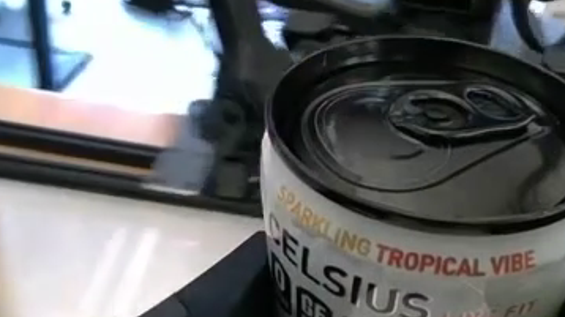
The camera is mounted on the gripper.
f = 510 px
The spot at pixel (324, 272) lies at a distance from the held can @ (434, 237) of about two centimetres.
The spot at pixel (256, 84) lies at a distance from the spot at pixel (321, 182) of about thirty-nine centimetres.
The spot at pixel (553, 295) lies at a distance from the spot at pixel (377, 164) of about three centimetres.
